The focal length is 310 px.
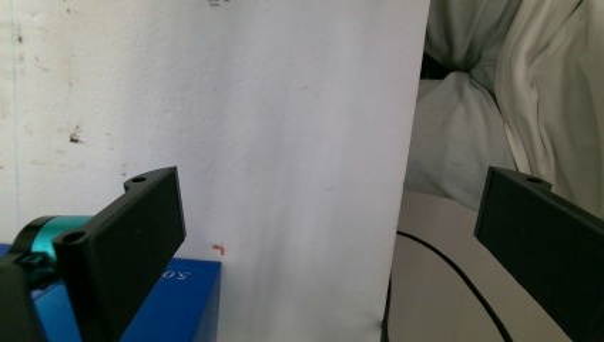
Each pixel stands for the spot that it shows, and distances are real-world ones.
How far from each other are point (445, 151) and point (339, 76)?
20.2 cm

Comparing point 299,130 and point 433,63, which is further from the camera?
point 433,63

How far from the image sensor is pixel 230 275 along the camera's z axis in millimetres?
254

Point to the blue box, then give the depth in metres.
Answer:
(178, 299), 0.199 metres

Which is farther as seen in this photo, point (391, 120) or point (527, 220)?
point (391, 120)

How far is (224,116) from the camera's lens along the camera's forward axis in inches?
9.29

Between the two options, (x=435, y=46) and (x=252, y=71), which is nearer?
(x=252, y=71)

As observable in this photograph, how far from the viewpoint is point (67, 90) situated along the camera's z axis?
0.732 feet

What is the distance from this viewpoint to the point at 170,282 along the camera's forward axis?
0.21 metres

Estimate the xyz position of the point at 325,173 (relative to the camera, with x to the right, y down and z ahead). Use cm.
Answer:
(1.9, 0.2, 25.0)

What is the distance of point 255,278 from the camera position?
25.7cm

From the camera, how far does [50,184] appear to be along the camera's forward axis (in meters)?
0.23

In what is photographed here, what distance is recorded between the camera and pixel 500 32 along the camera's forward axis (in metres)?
0.37

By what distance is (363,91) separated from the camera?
0.798 feet

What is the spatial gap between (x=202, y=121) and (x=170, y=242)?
16.0cm

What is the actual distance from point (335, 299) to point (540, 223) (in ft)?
0.71

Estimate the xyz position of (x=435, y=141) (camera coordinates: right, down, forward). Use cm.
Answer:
(16.1, -3.6, 37.4)

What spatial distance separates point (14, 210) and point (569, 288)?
12.62 inches
